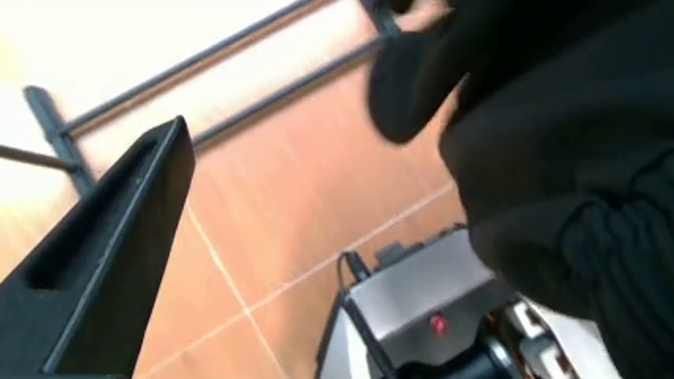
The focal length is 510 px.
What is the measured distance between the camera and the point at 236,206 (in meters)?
1.087

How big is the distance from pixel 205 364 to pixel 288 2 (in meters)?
0.760

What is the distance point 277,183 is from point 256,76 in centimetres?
23.1

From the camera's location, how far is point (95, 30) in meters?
1.034

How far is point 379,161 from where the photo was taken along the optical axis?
112.7cm

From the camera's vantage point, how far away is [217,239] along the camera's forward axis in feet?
3.530

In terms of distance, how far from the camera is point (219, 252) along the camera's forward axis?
107.4 cm

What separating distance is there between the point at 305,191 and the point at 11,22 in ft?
2.219

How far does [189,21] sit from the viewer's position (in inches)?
41.59

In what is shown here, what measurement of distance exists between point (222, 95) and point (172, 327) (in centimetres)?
48.2

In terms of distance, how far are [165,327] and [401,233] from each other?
0.514 m

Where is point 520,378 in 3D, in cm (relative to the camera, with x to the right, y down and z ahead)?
(31.2, 31.8, 88.6)

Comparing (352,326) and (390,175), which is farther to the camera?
(390,175)

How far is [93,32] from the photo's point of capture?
3.393 feet

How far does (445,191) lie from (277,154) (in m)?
0.368

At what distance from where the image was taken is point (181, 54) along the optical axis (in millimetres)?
1060

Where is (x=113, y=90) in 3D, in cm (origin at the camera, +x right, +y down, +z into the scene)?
(-45.3, -20.3, 104.9)

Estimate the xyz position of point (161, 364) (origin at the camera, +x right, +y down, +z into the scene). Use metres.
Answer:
(-0.345, 0.342, 1.049)

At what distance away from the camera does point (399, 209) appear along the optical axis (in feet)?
3.624
